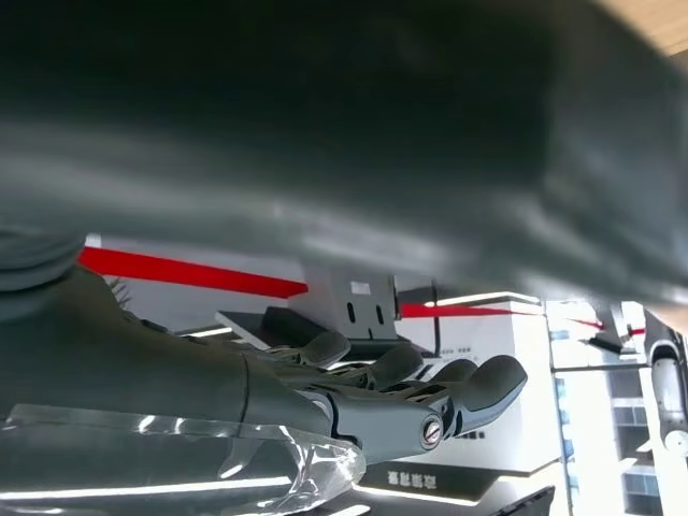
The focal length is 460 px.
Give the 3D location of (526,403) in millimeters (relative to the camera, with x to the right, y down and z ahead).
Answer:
(2096, 1678, 5133)

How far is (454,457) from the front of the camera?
5.362 m

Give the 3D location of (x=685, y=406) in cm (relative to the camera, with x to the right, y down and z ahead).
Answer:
(113.7, 49.8, 143.2)

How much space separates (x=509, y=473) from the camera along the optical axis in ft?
16.219

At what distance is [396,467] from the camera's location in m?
5.811

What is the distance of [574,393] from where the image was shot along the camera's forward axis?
5.701m

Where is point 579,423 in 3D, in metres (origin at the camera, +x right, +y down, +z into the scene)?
(2.987, 2.094, 5.576)

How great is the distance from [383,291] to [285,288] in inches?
9.77

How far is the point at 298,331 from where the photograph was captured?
1.066m

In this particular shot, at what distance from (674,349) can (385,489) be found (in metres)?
5.090

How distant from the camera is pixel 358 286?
1.133 m

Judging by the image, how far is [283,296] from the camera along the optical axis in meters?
1.165

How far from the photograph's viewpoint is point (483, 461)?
514.0 cm

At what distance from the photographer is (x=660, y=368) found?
1.481 metres
